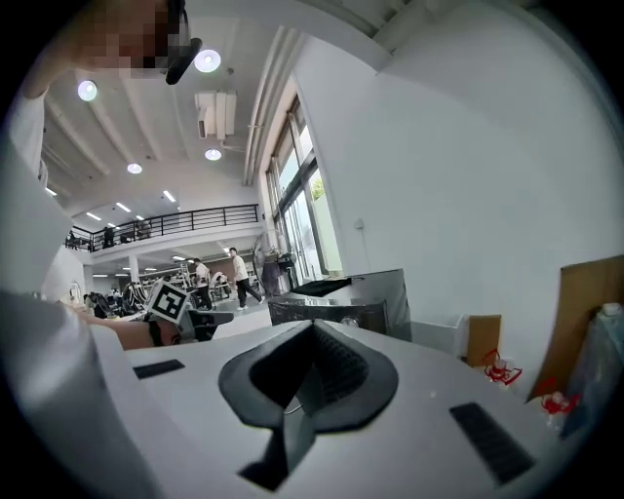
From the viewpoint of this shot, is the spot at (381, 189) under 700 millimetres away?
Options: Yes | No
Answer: No
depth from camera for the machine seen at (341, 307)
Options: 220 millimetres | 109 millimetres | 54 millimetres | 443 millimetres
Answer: 443 millimetres
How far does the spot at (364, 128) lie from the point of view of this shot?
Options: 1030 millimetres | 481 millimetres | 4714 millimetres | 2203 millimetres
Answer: 1030 millimetres
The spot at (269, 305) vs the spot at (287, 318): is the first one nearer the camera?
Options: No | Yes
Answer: No
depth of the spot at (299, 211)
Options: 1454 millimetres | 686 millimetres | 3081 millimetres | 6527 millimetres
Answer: 3081 millimetres
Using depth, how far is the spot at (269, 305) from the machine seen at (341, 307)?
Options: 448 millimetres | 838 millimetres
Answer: 448 millimetres
